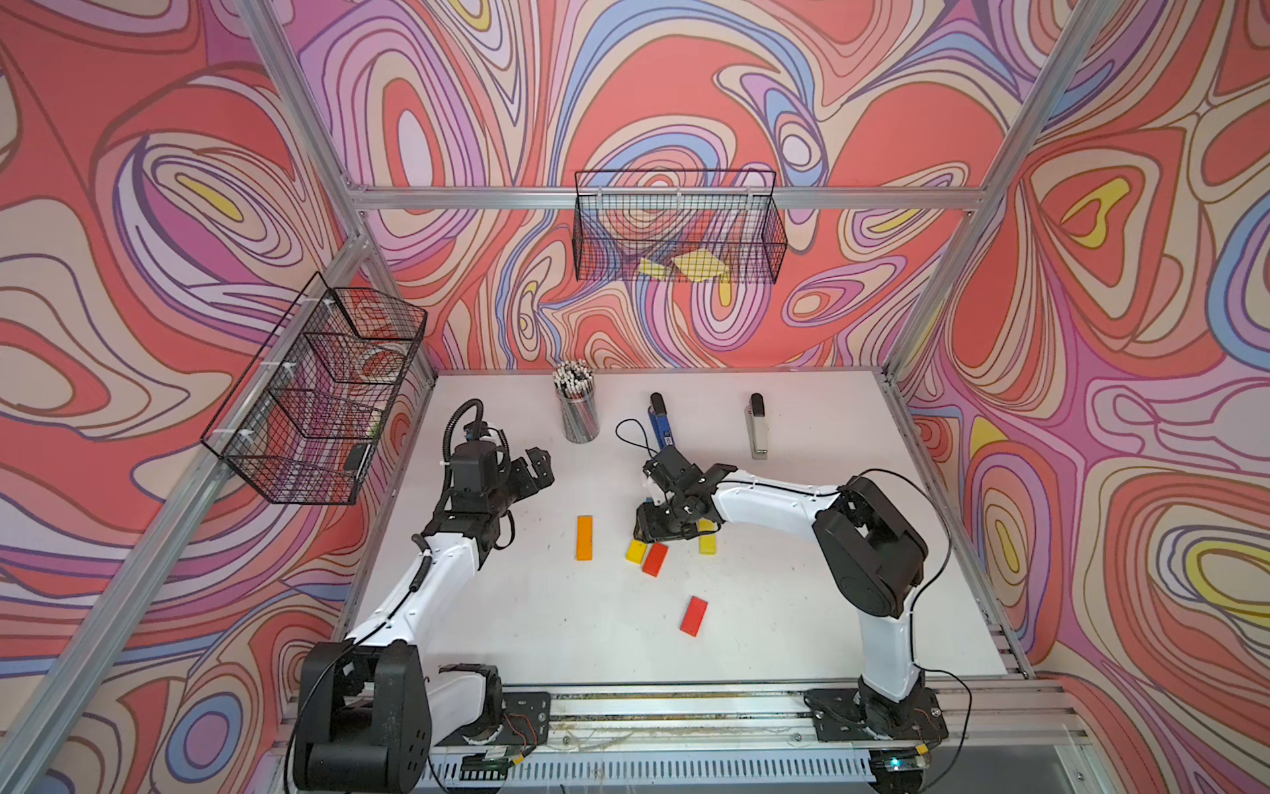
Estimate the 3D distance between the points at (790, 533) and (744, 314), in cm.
68.2
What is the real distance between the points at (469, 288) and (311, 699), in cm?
86.6
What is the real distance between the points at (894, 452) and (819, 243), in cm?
48.8
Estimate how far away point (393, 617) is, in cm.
46.4
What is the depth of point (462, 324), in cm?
114.9
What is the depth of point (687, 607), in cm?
85.5
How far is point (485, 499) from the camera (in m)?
0.662
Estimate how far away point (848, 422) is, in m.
1.124
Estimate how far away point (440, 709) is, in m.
0.533
